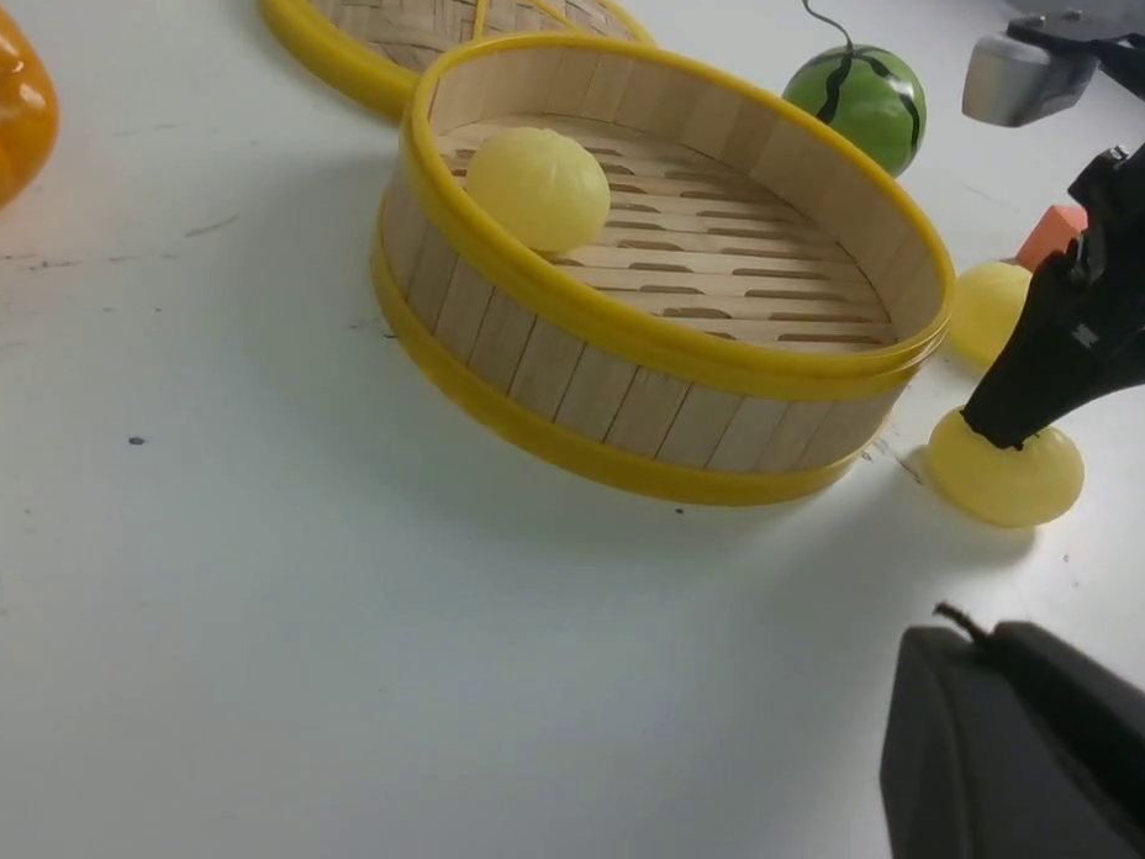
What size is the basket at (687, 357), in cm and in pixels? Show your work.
True span ≈ 19.4 cm
Edges: (397, 165), (906, 383)
Span in pixels = √((906 − 397)² + (383 − 165)²) = 554 px
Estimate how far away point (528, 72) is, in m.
0.477
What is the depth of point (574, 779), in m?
0.297
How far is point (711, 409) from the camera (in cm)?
36.0
